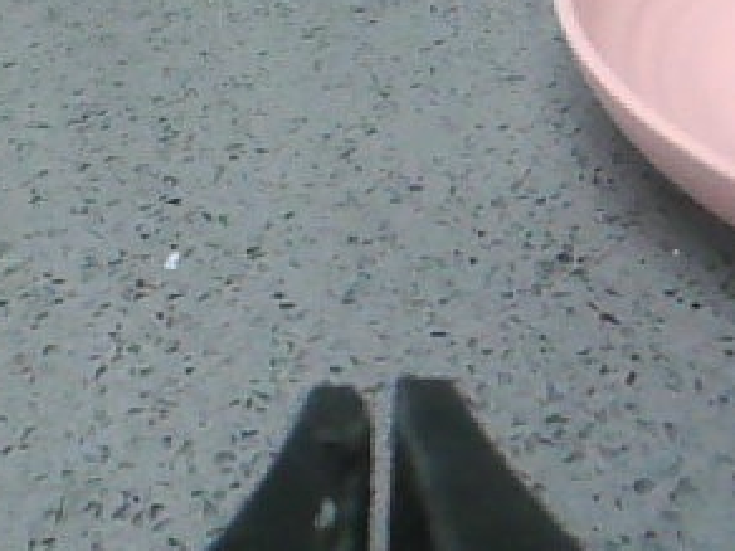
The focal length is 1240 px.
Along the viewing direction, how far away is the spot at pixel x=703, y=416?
18.4 cm
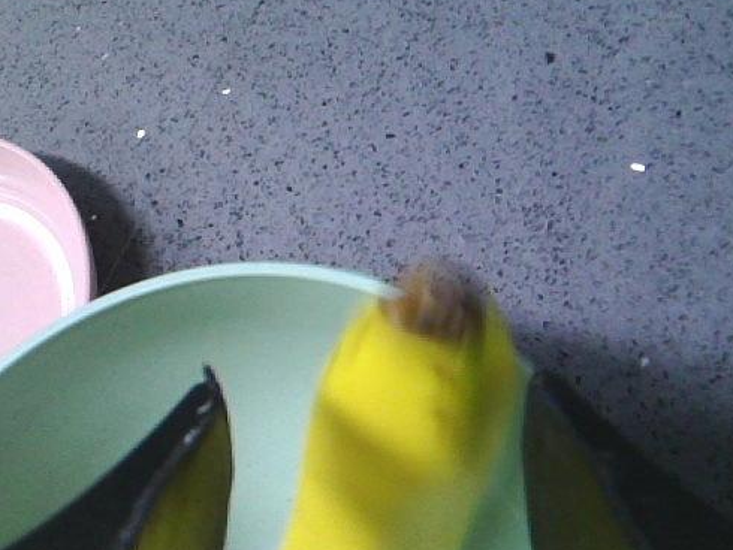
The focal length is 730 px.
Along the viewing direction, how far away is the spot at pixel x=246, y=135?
31.7 cm
